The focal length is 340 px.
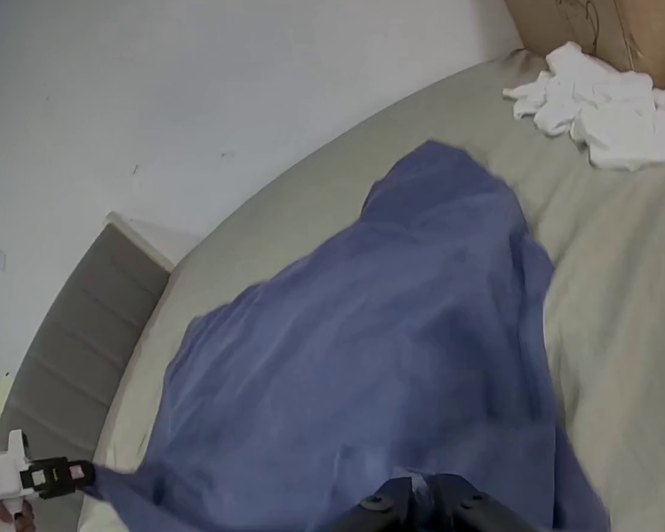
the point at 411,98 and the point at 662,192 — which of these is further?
the point at 411,98

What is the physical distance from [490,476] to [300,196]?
0.699 meters

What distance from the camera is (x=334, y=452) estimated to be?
0.249 metres

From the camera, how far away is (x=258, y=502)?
0.889 ft

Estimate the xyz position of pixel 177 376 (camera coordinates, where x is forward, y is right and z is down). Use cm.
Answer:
(58.3, -29.5, 18.4)

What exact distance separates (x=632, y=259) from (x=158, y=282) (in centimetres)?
150.3

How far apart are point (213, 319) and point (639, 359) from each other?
24.60 inches

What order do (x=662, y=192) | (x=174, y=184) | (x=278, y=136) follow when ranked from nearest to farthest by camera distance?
(x=662, y=192)
(x=278, y=136)
(x=174, y=184)

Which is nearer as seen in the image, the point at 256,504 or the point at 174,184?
the point at 256,504

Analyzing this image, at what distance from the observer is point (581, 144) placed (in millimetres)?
309

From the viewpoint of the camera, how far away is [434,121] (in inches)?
24.04

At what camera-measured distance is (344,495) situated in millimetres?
216

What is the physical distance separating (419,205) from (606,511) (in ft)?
1.144

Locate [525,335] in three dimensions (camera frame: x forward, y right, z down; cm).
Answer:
(20.7, 13.3, 4.6)

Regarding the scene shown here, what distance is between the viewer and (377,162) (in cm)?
62.3

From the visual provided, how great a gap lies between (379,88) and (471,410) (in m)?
0.930

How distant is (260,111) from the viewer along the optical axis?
100.1 centimetres

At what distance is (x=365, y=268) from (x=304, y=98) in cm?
77.4

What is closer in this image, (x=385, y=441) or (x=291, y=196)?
(x=385, y=441)

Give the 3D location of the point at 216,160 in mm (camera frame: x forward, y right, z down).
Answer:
(1132, -405, -363)

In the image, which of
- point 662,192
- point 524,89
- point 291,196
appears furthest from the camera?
point 291,196

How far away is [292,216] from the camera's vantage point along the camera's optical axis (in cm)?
70.9

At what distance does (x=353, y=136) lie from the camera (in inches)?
34.40
